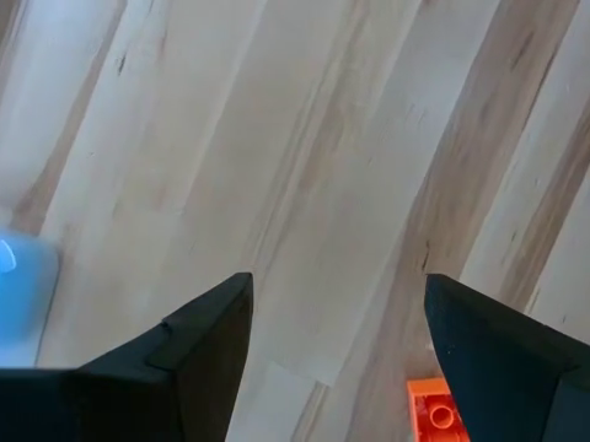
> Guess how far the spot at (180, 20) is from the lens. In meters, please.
about 0.263 meters
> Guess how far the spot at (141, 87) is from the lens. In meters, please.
about 0.267 meters
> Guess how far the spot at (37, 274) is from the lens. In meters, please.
about 0.251 meters
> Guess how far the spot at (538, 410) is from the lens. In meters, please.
about 0.062 meters
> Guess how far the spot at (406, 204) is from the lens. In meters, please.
about 0.248 meters
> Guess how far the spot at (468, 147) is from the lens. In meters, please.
about 0.243 meters
